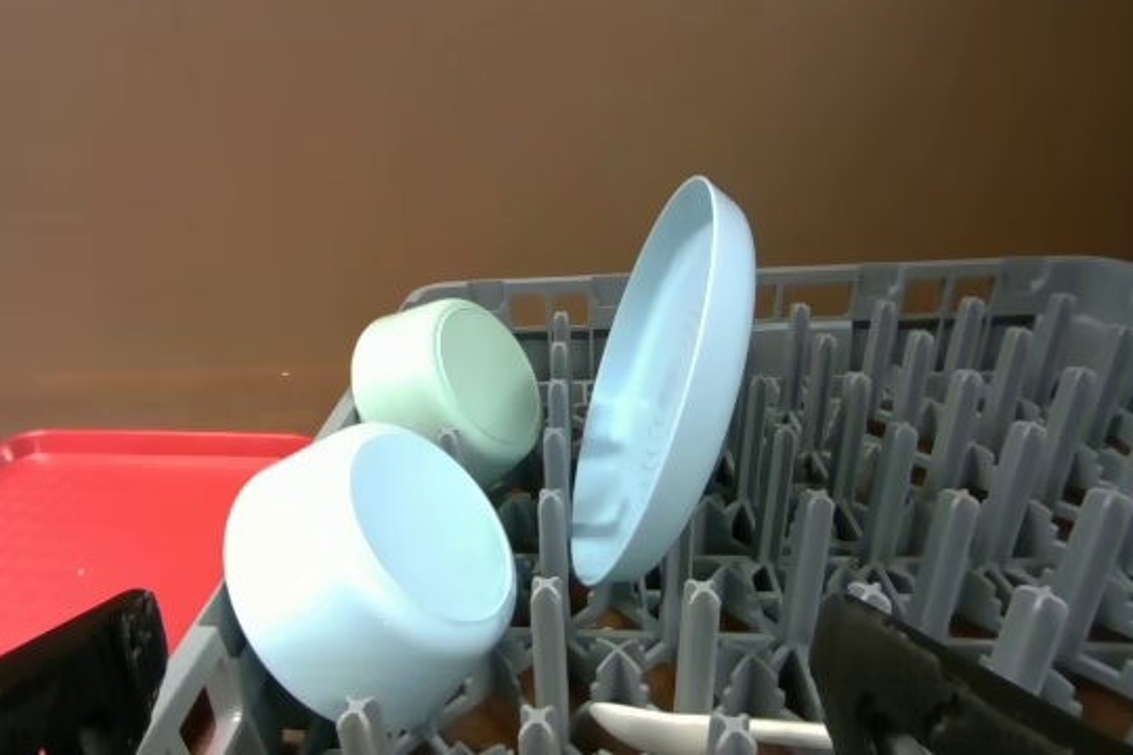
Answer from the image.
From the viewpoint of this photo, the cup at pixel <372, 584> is 221 mm away.
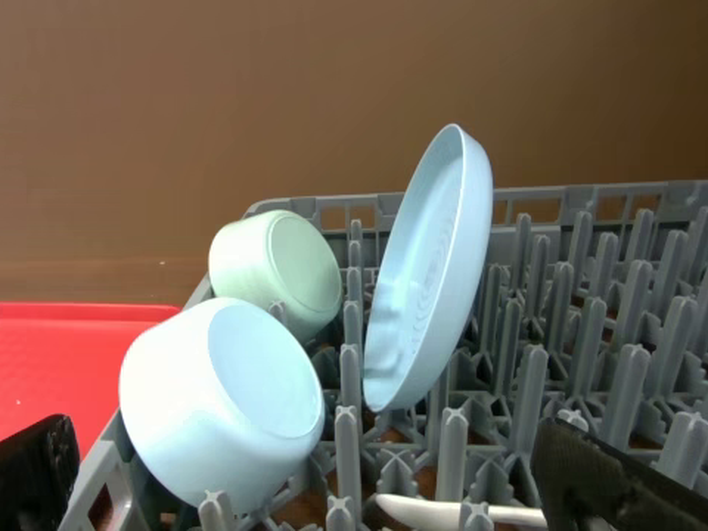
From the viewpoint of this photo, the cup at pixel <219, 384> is 225 mm away.
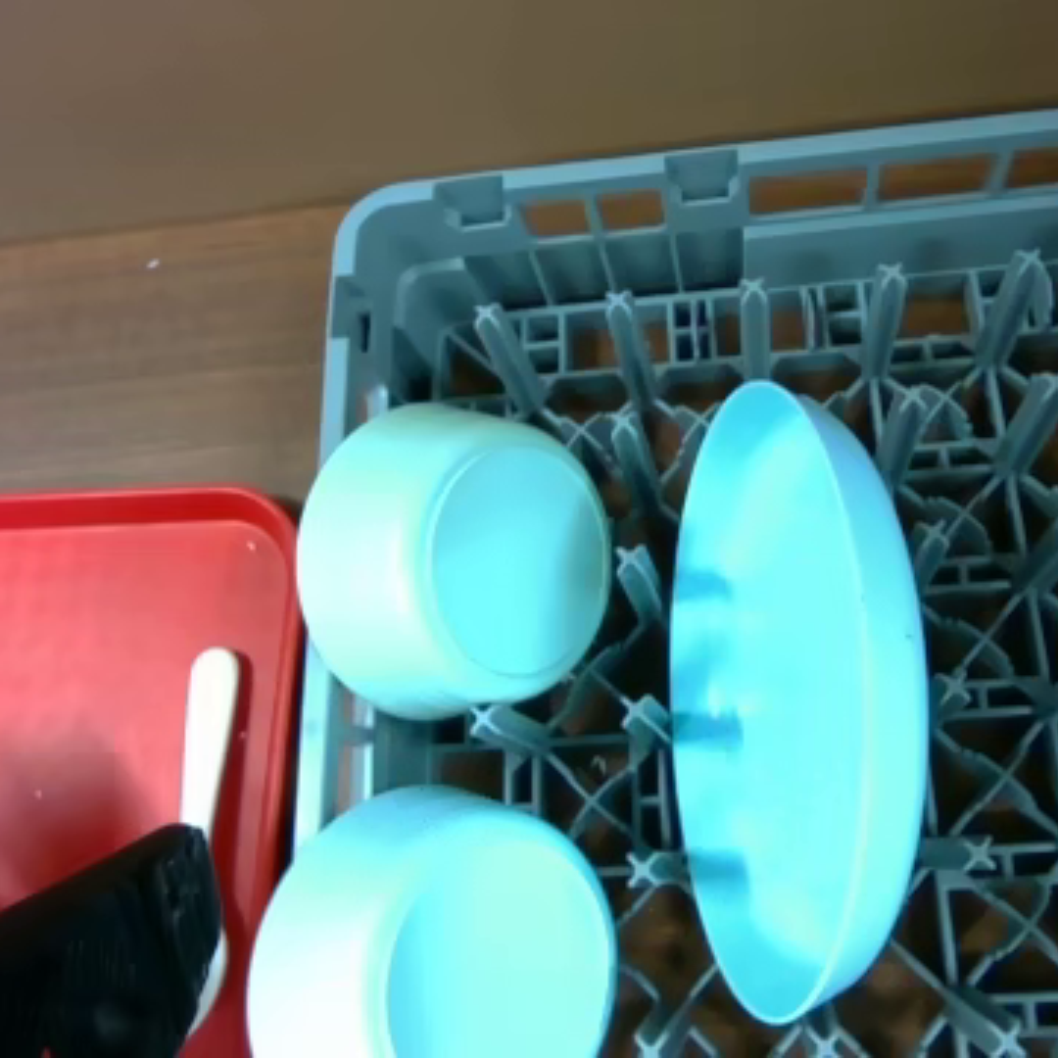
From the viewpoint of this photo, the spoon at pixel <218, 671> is 424 mm away.
